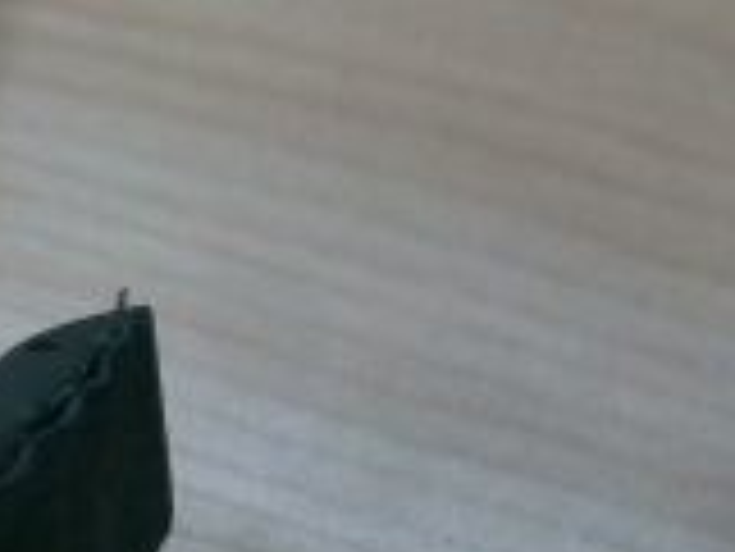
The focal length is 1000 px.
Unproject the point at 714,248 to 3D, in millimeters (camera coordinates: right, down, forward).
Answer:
(51, -4, 140)

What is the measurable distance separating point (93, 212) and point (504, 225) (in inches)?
2.33

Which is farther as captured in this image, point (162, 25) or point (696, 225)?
point (162, 25)

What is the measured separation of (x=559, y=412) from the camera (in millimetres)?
132

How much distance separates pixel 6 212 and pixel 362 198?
0.050 meters

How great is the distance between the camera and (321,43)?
161 mm

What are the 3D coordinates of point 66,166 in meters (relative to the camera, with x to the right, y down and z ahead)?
(-0.043, -0.016, 0.153)

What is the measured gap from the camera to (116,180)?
0.152 metres

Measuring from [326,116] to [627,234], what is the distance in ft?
0.161

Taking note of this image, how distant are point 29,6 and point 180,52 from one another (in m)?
0.026

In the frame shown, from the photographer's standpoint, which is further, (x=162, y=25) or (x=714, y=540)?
(x=162, y=25)

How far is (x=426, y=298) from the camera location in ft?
0.461

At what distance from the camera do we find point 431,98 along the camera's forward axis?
155 mm

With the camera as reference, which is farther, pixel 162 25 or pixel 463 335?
pixel 162 25

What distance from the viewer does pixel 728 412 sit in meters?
0.131

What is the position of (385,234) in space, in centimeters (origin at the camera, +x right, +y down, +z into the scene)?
(0.3, -0.6, 14.4)

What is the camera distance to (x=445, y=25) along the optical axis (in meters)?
0.162

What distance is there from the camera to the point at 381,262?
0.469 feet

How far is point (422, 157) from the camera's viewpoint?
14.9 cm

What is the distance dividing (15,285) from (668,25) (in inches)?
4.24
